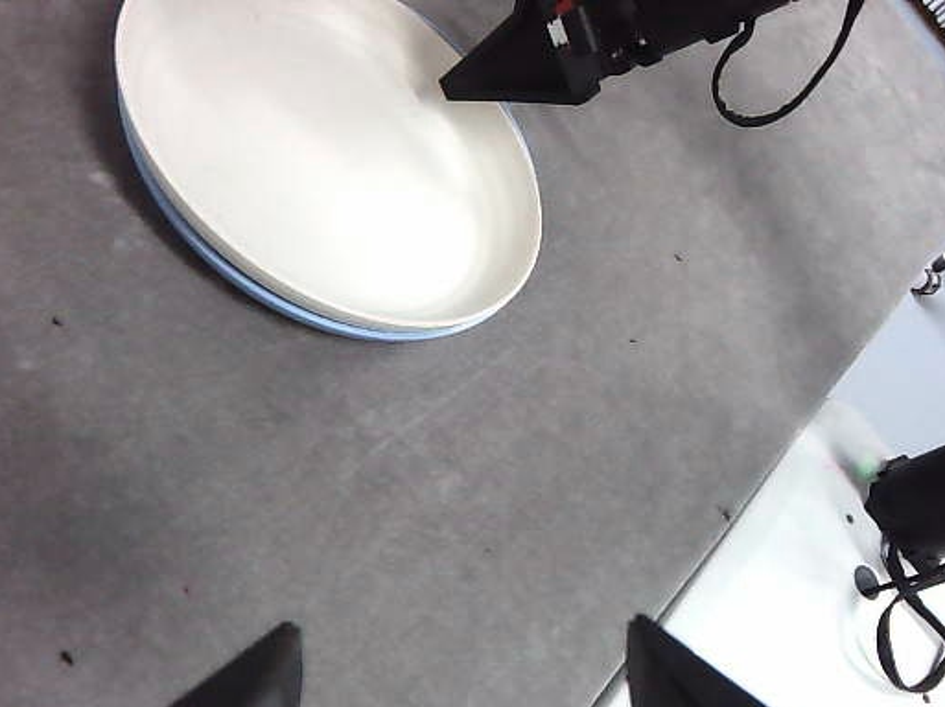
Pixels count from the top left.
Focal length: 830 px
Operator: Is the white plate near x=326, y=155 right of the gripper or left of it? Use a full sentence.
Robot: From the hand's current position, the white plate is to the left.
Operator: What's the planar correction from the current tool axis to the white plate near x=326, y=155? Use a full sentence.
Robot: It's 0.067 m to the left and 0.060 m up in the gripper's frame.
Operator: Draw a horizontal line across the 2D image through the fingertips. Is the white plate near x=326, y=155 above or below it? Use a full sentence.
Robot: The white plate near x=326, y=155 appears above the fingertips in the 2D image.
